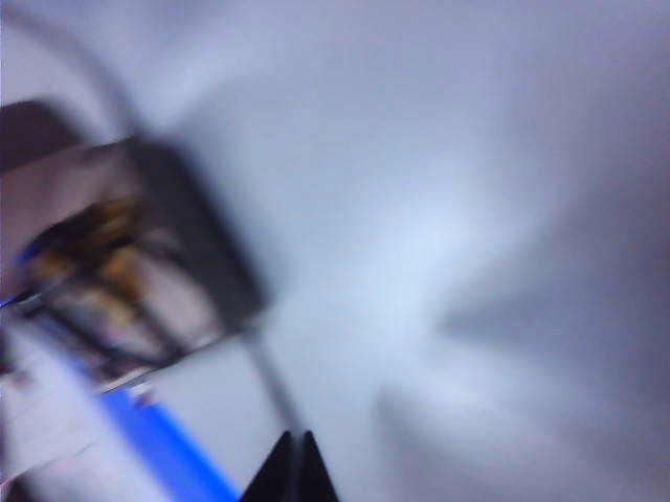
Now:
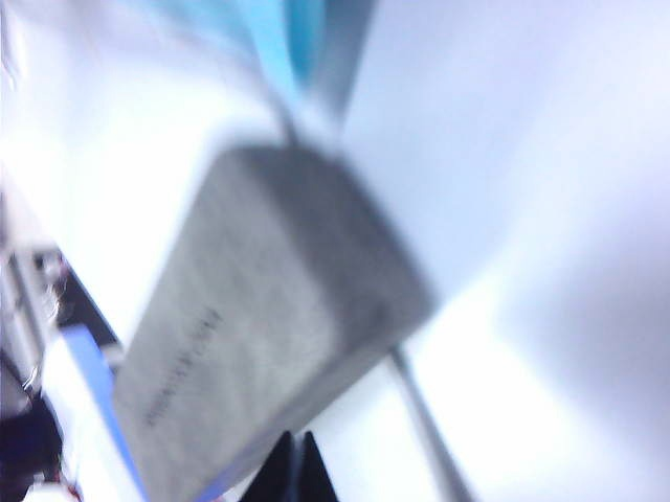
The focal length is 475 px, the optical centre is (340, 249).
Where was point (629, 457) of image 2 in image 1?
[355, 274]
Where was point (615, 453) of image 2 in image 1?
[346, 272]
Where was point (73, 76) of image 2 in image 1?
out of view
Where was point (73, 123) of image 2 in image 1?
out of view
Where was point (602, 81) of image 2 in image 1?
out of view
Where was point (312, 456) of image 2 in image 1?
on the gripper
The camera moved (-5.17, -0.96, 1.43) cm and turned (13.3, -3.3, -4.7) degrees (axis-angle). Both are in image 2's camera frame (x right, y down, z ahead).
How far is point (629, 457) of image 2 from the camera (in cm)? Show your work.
Match in image 1: (355, 274)
Lens distortion: small
Corrected for the turn = (355, 274) rotated by (-13.3, 3.3, 4.7) degrees = (377, 391)
Shift in x = 377 - 629 = -252 px
Pixels from centre = 377 - 340 = 37 px
Depth = (focal length · move right - pixels from centre · move ahead) / shift = (475 · (-5.17) - 37 · 1.43) / (-252) = (-2455.75 - 52.91) / (-252) = -2508.66 / (-252) = 10.0 cm
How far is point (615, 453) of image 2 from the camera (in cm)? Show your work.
Match in image 1: (346, 272)
Lens distortion: small
Corrected for the turn = (346, 272) rotated by (-13.3, 3.3, 4.7) degrees = (368, 388)
Shift in x = 368 - 615 = -247 px
Pixels from centre = 368 - 340 = 28 px
Depth = (focal length · move right - pixels from centre · move ahead) / shift = (475 · (-5.17) - 28 · 1.43) / (-247) = (-2455.75 - 40.04) / (-247) = -2495.79 / (-247) = 10.1 cm
